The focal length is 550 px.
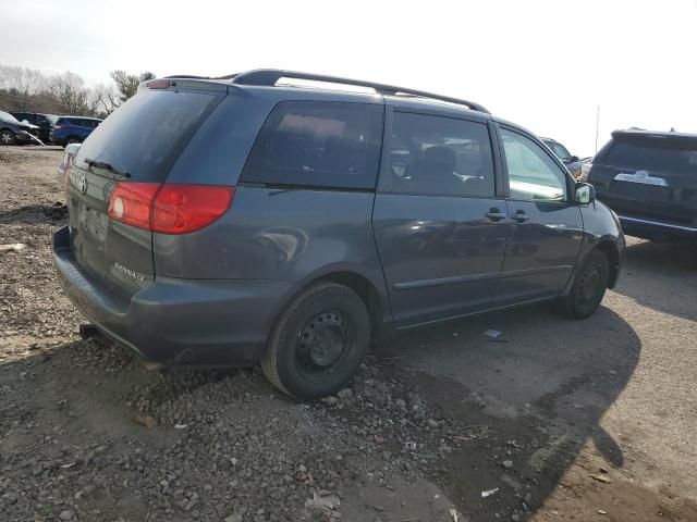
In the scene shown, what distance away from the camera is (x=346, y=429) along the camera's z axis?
9.98 feet

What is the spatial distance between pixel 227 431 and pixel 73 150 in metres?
2.65

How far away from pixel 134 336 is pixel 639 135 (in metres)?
7.27

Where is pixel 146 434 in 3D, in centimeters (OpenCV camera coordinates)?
(-103, 88, 280)

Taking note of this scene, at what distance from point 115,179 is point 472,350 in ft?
9.39

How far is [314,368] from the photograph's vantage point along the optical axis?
3.20 m

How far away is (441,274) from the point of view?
12.1 feet

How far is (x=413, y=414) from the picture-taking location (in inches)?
129

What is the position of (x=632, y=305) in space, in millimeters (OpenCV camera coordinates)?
(3060, 476, 5941)

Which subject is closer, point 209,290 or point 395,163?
point 209,290

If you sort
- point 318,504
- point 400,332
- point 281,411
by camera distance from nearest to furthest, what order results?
point 318,504
point 281,411
point 400,332

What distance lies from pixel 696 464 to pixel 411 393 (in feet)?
5.40

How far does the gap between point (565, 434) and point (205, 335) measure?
217cm

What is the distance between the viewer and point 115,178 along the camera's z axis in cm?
279

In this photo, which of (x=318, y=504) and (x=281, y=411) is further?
(x=281, y=411)

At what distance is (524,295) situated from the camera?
452 centimetres

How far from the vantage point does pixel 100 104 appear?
157 ft

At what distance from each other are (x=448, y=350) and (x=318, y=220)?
6.10ft

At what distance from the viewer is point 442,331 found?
4641 millimetres

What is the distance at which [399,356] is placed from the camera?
4.05 metres

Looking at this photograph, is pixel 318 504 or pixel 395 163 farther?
pixel 395 163

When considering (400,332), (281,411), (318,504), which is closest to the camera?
(318,504)

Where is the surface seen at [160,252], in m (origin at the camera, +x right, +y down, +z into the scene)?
(-0.88, -0.04, 2.59)
